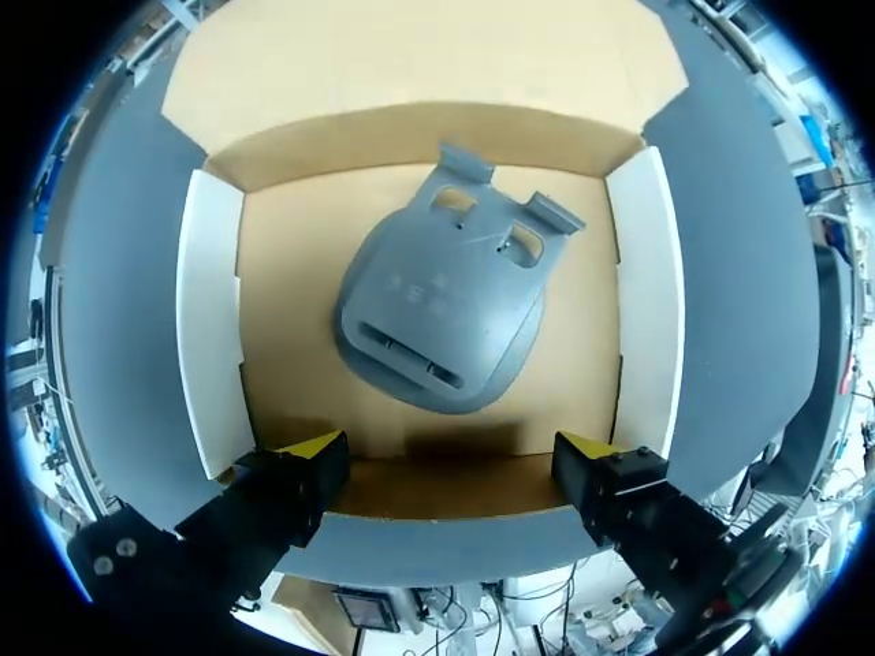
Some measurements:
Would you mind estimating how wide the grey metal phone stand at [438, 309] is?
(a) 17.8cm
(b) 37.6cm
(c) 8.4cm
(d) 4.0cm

c

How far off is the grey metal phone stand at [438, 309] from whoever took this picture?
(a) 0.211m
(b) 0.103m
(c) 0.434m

b

